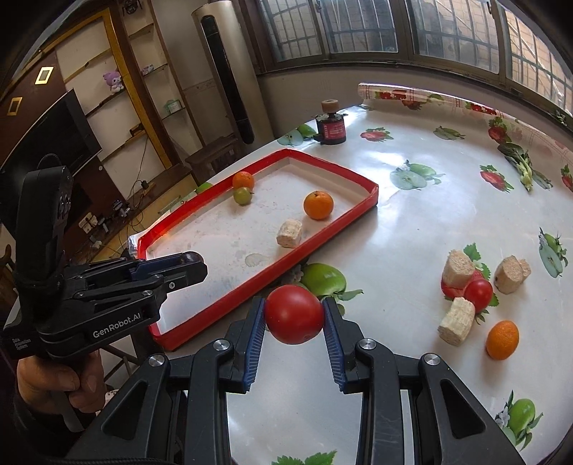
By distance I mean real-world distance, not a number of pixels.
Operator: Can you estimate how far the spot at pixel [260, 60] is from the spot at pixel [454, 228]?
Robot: ~86.3 in
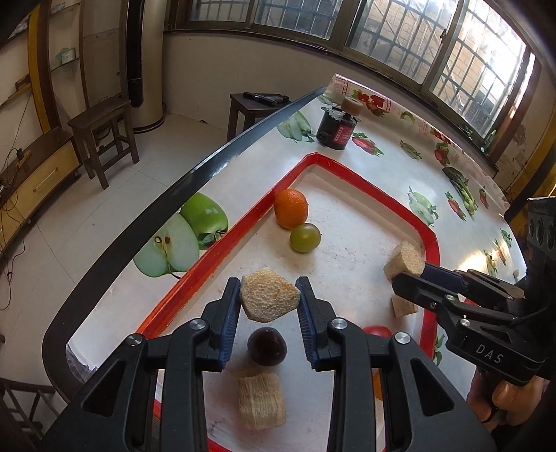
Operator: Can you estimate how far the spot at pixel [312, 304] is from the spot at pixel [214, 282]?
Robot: ~3.6 in
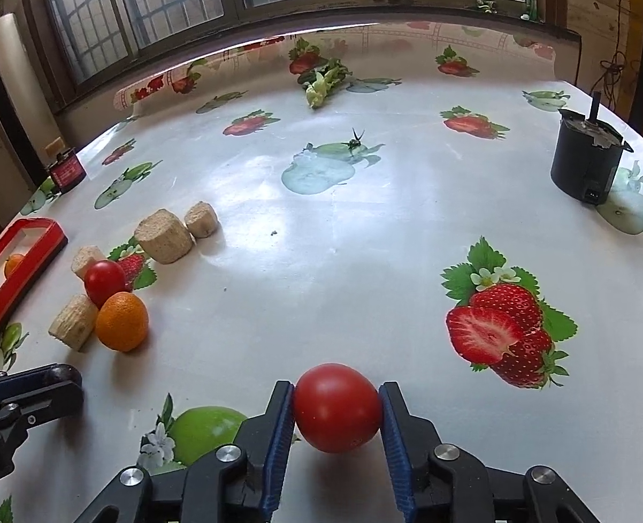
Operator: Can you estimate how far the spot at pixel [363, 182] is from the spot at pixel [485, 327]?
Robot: ~5.8 in
